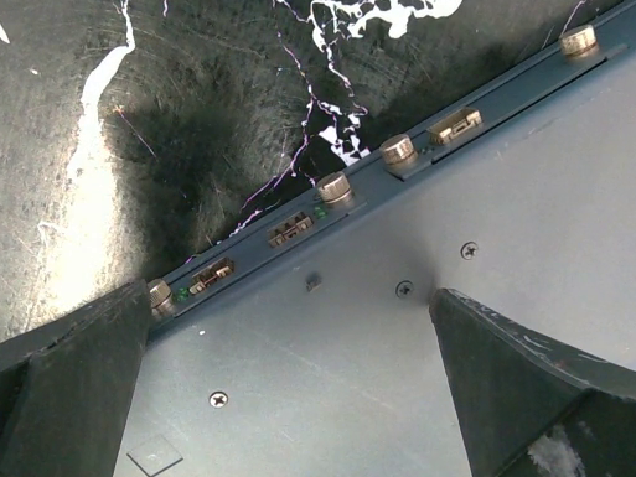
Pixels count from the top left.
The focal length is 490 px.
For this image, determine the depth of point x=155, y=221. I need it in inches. I'd say 6.9 inches.
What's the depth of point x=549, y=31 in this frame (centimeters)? 18.2 centimeters or so.
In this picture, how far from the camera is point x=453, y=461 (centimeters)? Estimated at 18.1 centimeters.
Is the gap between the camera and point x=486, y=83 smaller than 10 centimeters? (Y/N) N
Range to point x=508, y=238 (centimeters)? Point x=508, y=238 sits about 15.4 centimeters away.
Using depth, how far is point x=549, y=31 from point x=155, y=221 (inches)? My estimate is 6.4 inches.
